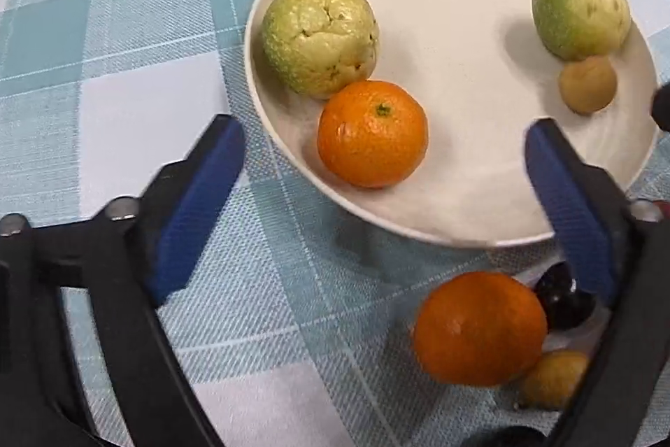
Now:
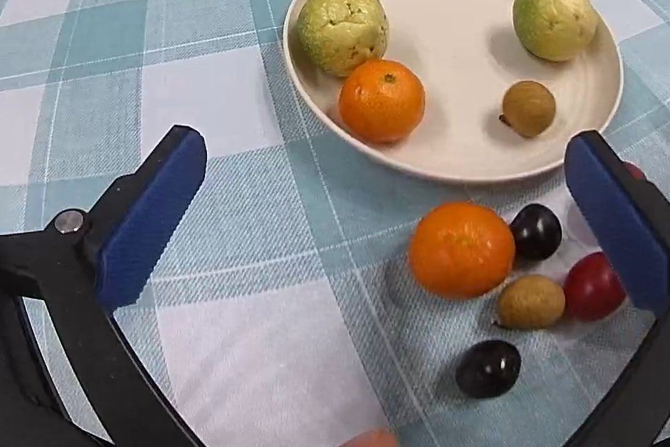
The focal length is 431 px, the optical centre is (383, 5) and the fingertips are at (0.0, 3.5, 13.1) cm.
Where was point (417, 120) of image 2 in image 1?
[419, 160]
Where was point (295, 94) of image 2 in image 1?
[261, 119]
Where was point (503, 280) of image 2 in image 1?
[530, 360]
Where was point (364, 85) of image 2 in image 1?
[349, 121]
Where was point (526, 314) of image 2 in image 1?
[559, 401]
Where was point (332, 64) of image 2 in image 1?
[306, 86]
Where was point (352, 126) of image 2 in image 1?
[334, 169]
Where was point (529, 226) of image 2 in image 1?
[559, 293]
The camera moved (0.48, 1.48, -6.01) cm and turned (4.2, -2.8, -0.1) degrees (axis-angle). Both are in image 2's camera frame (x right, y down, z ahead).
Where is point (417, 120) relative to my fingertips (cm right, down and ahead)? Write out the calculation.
Same point in image 1: (419, 160)
Lens distortion: small
With the camera's turn undone = (419, 160) rotated by (-4.2, 2.8, 0.1) degrees = (441, 198)
Disparity in y = 198 - 120 = 78 px
Pixels from centre = 198 - 5 = 193 px
Depth = (focal length · move down - pixels from centre · move ahead) / disparity = (431 · 1.48 - 193 · (-6.01)) / 78 = (637.88 - (-1159.93)) / 78 = 1797.81 / 78 = 23.0 cm
Right of the camera ≈ 1.9 cm
Down from the camera ≈ 6.3 cm
From the fingertips = (right, down, depth) - fingertips = (1.9, 6.3, 23.0) - (0.0, 3.5, 13.1) = (1.9, 2.8, 9.9) cm
Would the fingertips close on that exact spot? no
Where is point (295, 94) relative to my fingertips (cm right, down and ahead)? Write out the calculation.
Same point in image 1: (261, 119)
Lens distortion: small
With the camera's turn undone = (261, 119) rotated by (-4.2, 2.8, 0.1) degrees = (281, 152)
Disparity in y = 152 - 94 = 58 px
Pixels from centre = 152 - 5 = 147 px
Depth = (focal length · move down - pixels from centre · move ahead) / disparity = (431 · 1.48 - 147 · (-6.01)) / 58 = (637.88 - (-883.47)) / 58 = 1521.35 / 58 = 26.2 cm
Right of the camera ≈ -5.5 cm
Down from the camera ≈ 5.5 cm
From the fingertips = (right, down, depth) - fingertips = (-5.5, 5.5, 26.2) - (0.0, 3.5, 13.1) = (-5.5, 2.0, 13.1) cm
Would the fingertips close on that exact spot? no
